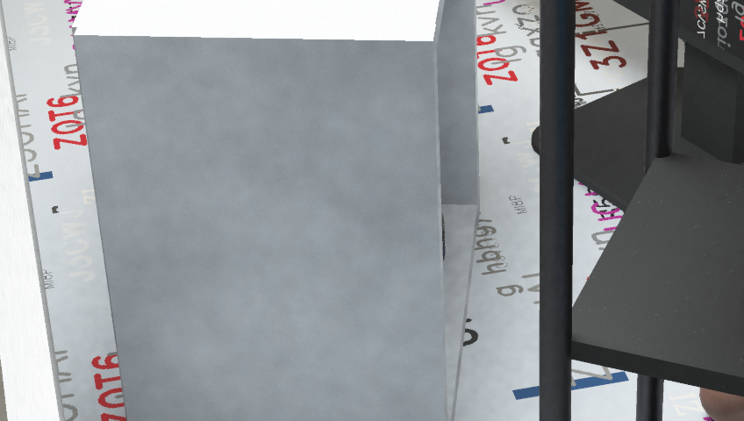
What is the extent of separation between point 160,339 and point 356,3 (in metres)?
0.244

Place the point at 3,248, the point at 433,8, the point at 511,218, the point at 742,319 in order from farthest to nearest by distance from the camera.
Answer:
the point at 511,218
the point at 433,8
the point at 742,319
the point at 3,248

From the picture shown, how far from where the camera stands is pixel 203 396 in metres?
1.313

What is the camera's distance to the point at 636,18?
1799mm

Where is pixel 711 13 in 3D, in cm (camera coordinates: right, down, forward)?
(23.9, -13.9, 153.0)

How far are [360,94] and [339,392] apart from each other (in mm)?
211

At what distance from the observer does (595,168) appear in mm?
1599

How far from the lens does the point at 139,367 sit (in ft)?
4.285

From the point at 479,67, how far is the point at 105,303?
15.90 inches

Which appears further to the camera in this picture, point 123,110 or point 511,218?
point 511,218

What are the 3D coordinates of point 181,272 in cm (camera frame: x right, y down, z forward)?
(-11.1, 3.6, 126.1)

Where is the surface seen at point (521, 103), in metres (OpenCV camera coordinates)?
(0.117, -0.083, 1.697)

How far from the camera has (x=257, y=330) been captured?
1.280 metres

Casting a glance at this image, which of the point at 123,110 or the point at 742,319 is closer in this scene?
the point at 742,319

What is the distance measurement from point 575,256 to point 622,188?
0.080m

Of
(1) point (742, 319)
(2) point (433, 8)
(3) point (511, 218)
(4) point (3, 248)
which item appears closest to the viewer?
(4) point (3, 248)

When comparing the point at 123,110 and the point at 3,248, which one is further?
the point at 123,110

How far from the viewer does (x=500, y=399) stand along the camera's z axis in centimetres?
140.1

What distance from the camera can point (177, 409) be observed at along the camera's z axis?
1321 mm

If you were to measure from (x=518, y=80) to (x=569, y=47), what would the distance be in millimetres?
750

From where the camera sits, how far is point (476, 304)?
1485 millimetres

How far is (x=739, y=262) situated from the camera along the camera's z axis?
1.123 meters

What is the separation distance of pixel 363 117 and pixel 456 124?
335 millimetres
